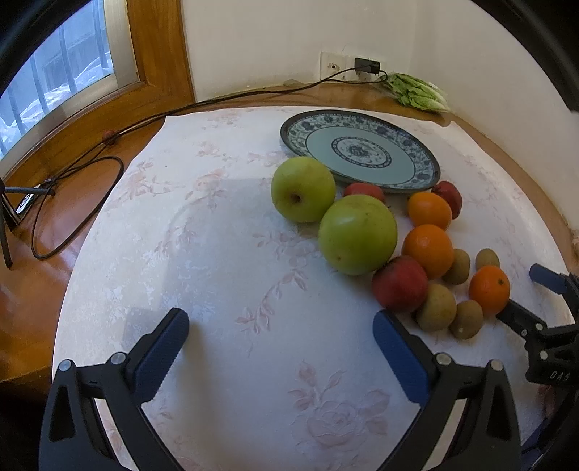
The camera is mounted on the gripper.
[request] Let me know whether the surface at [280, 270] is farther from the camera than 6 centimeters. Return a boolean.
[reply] true
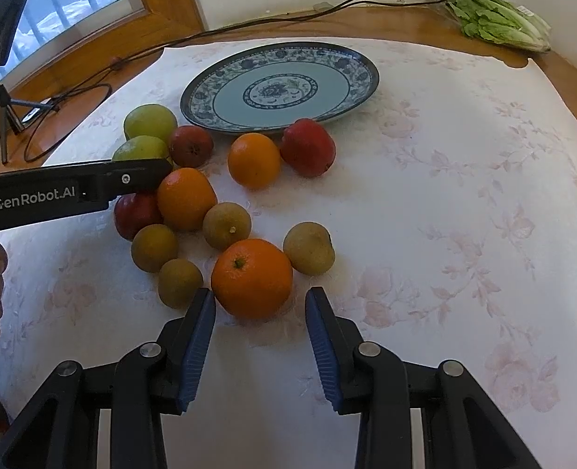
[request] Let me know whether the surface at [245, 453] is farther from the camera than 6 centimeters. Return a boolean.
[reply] true
